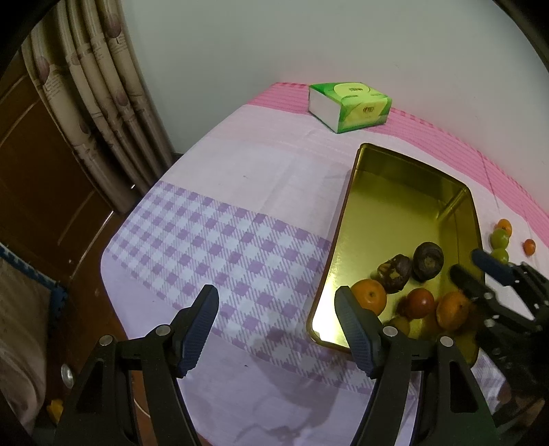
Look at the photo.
Do you think the point at (202, 132) or the green tissue pack at (350, 104) is closer to the camera?
The green tissue pack at (350, 104).
Depth comparison between the point at (198, 163) and the point at (228, 285): which is farther?
The point at (198, 163).
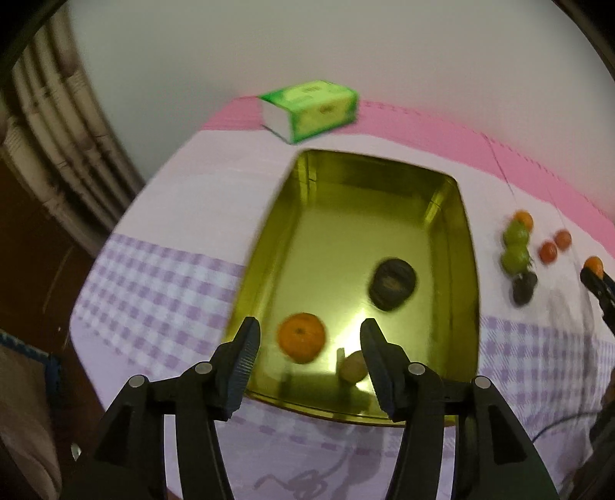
Do you think the dark round fruit at (391, 284) or the green tissue pack at (309, 109) is closer to the camera?
The dark round fruit.
Depth comparison between the small brown kiwi at (353, 367) and the gold tin tray at (466, 246): which is farther?
The gold tin tray.
